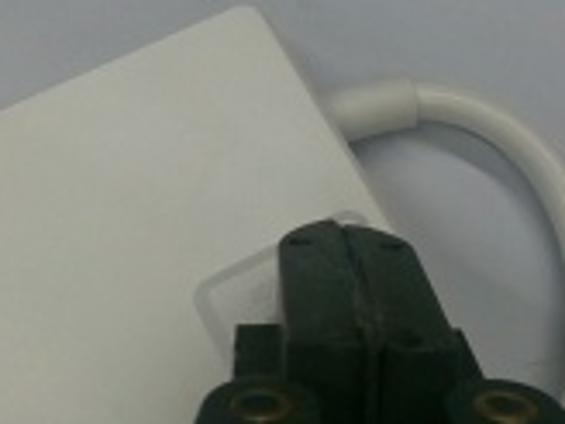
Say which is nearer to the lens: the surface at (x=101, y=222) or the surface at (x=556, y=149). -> The surface at (x=101, y=222) is closer to the camera.
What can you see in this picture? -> A dark gripper with closed jaws is over a flat white object with a thick white cable, resting on a pale grey surface.
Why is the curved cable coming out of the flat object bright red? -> The cable isn't red; it's white or off-white.
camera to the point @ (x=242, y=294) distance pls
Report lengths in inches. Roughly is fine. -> Roughly 4 in.
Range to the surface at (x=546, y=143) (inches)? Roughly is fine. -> Its depth is about 5 in.
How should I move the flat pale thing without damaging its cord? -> Hold it by its flat body rather than pulling on the cord.
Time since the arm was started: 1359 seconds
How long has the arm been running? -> 1359 seconds
